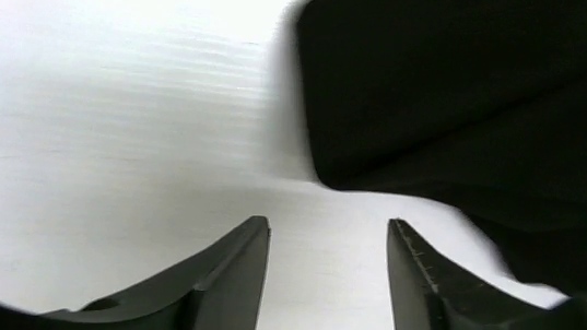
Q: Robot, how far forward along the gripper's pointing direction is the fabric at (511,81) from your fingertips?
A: That'd be 103 millimetres.
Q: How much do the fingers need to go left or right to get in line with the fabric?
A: That's 95 millimetres right.
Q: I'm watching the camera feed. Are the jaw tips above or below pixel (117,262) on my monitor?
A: The jaw tips appear above pixel (117,262) in the picture.
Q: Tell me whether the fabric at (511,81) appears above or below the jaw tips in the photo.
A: In the photo, the fabric at (511,81) is above the jaw tips.
